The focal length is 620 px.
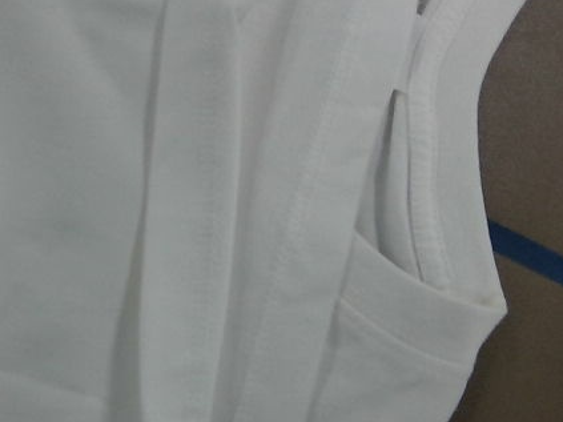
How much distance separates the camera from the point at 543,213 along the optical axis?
0.221 m

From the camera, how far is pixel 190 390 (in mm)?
192

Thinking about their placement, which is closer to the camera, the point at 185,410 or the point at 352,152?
the point at 185,410

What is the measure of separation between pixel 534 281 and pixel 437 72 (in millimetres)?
82

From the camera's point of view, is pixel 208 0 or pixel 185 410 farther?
pixel 208 0

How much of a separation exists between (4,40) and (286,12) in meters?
0.096

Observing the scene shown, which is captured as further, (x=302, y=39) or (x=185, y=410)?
(x=302, y=39)

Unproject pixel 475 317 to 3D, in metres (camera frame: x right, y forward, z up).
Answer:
(0.065, 0.206, -0.036)

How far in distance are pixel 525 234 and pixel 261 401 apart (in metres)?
0.109

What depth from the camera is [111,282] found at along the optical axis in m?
0.194

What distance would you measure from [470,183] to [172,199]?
104 mm

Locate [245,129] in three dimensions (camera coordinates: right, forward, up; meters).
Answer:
(-0.012, 0.210, 0.028)

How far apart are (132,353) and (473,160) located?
13.3cm

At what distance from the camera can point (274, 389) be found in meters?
0.195

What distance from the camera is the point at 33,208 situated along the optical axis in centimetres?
19.4

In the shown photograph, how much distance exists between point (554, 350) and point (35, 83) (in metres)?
0.198

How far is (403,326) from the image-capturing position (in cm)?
20.4

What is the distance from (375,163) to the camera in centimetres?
21.4

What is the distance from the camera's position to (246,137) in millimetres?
209

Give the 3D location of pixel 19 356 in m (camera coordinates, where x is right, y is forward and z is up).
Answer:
(-0.080, 0.187, -0.044)

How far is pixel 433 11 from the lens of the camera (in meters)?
0.228
